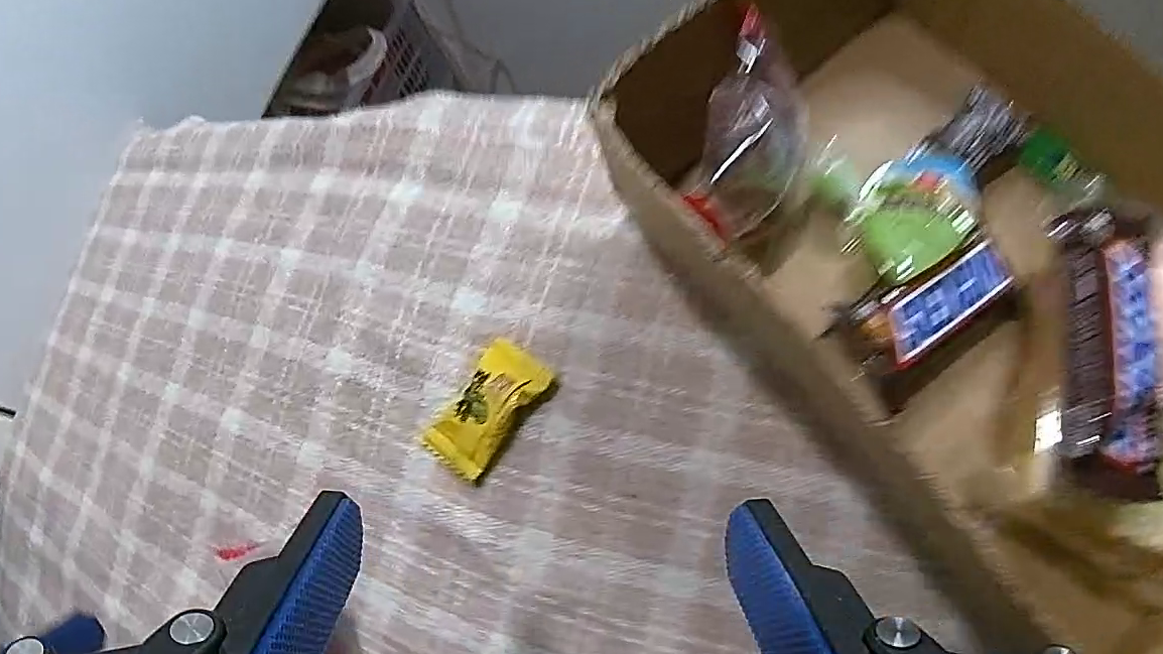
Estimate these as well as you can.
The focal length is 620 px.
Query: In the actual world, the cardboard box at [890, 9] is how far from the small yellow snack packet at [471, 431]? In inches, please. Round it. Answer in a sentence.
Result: From the cardboard box at [890, 9] to the small yellow snack packet at [471, 431] it is 10 inches.
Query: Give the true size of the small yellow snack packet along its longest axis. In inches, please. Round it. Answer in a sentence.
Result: Taking its longest dimension, the small yellow snack packet measures about 2 inches.
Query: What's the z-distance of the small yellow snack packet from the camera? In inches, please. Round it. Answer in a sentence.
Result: The z-distance from the camera to the small yellow snack packet is 8 inches.
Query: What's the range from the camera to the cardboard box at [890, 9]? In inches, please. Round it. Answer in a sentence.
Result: The estimated depth of the cardboard box at [890, 9] from the camera is 8 inches.
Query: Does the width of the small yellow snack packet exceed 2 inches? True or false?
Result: false
